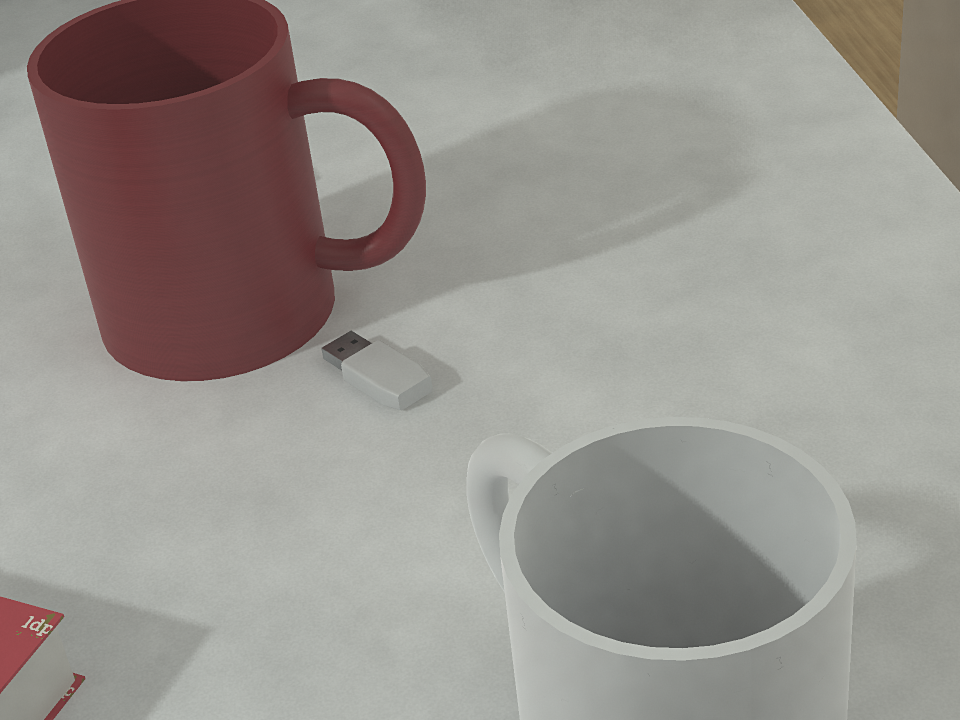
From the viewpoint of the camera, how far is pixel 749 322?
0.518 metres

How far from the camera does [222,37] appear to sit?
1.735 ft

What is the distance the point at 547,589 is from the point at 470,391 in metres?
0.143

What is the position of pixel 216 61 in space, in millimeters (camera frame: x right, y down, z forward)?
(-83, -94, 535)

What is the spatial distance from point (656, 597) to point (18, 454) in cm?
21.0

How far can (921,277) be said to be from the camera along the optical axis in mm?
528

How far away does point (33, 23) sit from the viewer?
74.3 cm

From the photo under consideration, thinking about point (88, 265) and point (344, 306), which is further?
point (344, 306)

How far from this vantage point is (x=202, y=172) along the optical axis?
0.478 metres

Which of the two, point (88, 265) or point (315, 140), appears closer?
point (88, 265)

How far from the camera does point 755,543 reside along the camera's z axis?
0.371m

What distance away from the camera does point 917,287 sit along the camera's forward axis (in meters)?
0.524

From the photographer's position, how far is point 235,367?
0.519 metres

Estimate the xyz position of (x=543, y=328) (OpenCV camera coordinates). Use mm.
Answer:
(20, -10, 525)

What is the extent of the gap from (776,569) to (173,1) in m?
0.271

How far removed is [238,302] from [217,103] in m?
0.065

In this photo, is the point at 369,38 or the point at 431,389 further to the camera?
the point at 369,38
